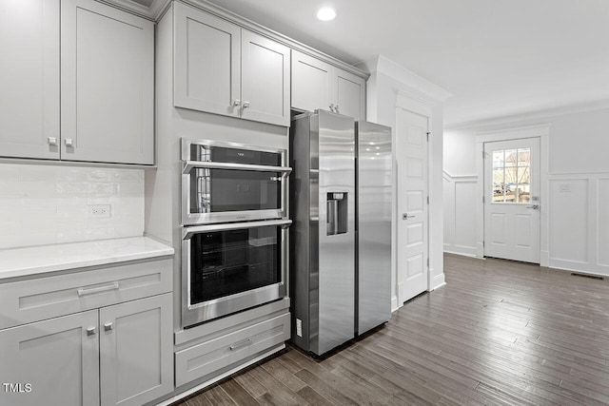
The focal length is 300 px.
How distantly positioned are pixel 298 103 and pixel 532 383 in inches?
105

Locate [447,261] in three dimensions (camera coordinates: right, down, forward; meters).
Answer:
(2.72, 1.10, 5.75)

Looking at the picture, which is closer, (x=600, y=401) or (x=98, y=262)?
(x=98, y=262)

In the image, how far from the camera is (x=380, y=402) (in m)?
1.89

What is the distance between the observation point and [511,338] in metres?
2.71

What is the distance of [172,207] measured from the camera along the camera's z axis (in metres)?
1.88

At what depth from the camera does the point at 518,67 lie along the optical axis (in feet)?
11.0

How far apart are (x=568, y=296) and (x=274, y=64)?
4.45 m

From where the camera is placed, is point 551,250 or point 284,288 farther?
point 551,250

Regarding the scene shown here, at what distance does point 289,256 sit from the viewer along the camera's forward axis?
251 centimetres

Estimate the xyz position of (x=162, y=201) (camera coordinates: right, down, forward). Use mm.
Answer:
(-954, -13, 2029)

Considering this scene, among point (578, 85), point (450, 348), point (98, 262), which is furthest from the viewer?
point (578, 85)

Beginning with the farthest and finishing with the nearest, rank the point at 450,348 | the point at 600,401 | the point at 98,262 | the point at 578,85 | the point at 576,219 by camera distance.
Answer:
the point at 576,219
the point at 578,85
the point at 450,348
the point at 600,401
the point at 98,262

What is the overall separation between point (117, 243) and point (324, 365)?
1.72 m

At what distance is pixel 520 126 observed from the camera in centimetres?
548

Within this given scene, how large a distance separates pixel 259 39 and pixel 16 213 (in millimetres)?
1996

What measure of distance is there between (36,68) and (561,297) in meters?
5.50

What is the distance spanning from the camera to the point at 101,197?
2.22 meters

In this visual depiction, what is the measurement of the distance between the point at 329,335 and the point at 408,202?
1.88m

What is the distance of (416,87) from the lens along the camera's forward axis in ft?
12.0

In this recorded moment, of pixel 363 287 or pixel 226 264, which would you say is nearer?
pixel 226 264

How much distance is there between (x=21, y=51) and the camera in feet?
5.45

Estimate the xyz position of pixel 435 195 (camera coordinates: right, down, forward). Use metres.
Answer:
(1.75, -0.10, 4.04)
